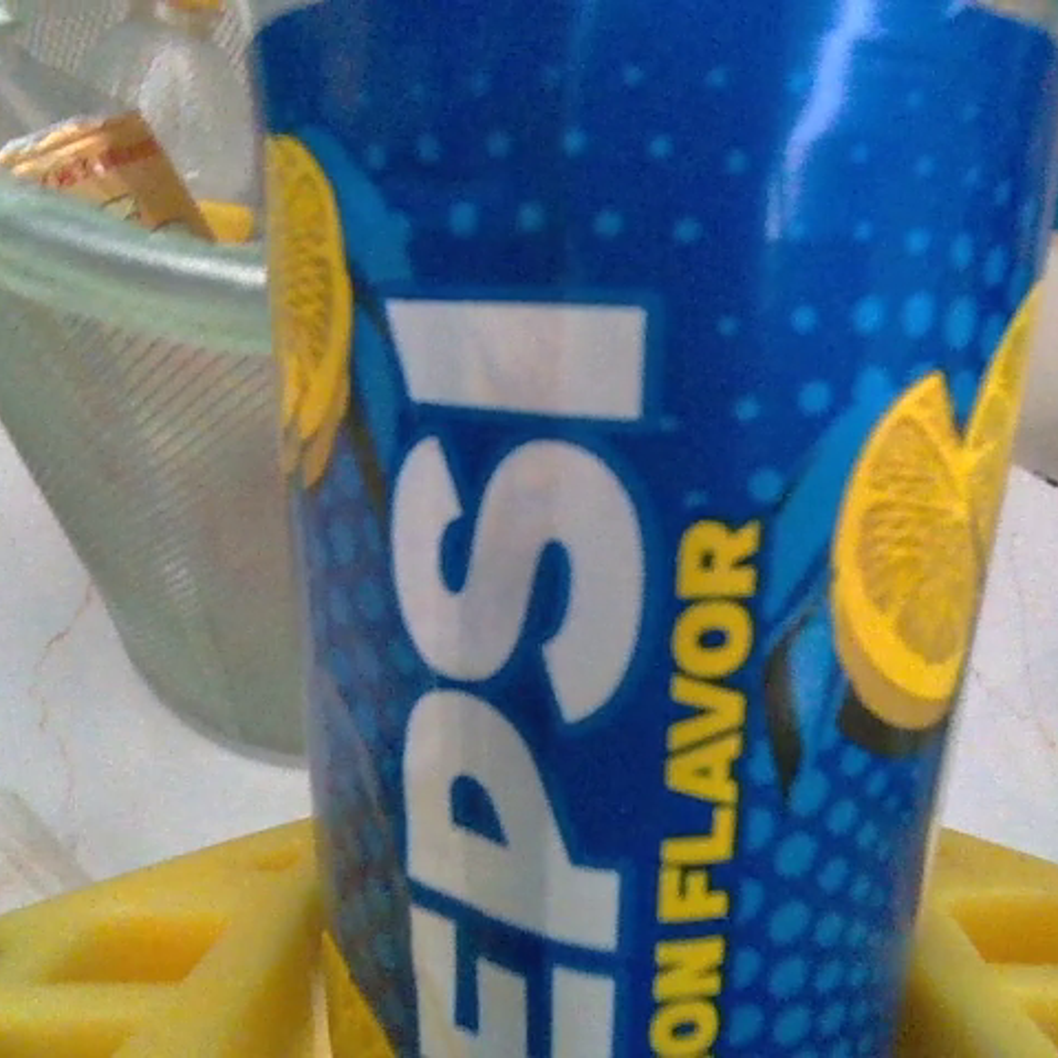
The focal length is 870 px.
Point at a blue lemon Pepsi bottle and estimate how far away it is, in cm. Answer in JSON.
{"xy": [655, 287], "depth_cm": 4.5}
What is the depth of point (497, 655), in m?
0.051
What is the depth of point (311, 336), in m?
0.055
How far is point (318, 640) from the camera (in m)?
0.061
